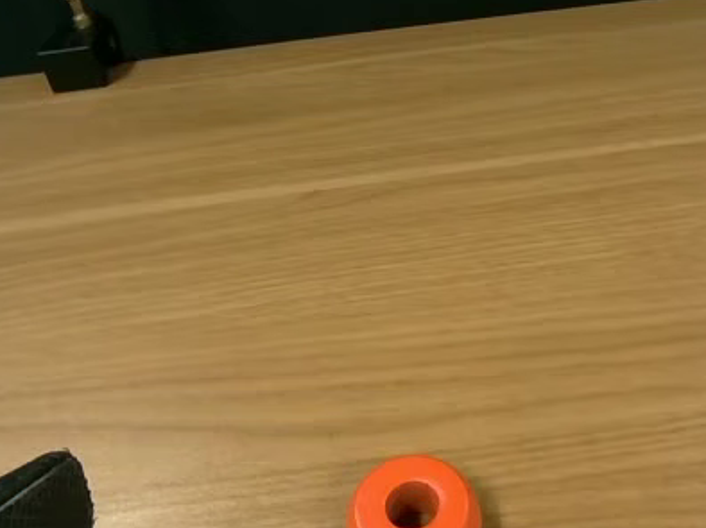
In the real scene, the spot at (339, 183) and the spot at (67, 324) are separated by 16 cm, point to point.
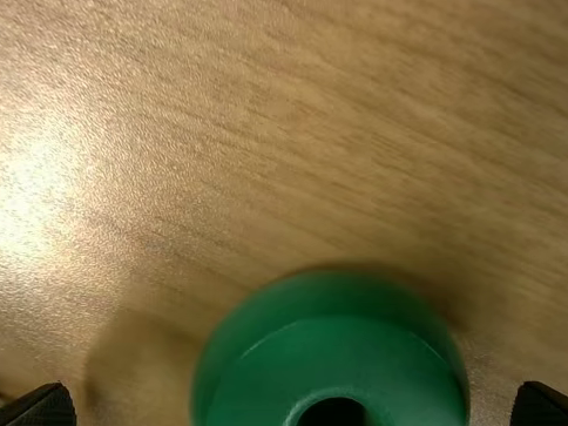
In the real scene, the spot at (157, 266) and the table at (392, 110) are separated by 6 cm, point to point.
